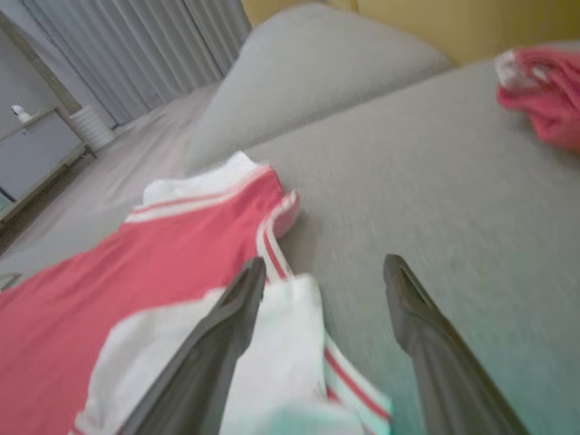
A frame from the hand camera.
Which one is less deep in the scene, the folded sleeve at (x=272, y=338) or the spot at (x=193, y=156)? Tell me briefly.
Should be the folded sleeve at (x=272, y=338).

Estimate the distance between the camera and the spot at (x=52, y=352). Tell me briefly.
Its depth is about 222 mm.

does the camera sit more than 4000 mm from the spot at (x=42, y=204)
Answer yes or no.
no

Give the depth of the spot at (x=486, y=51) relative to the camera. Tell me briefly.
It's roughly 461 mm from the lens.

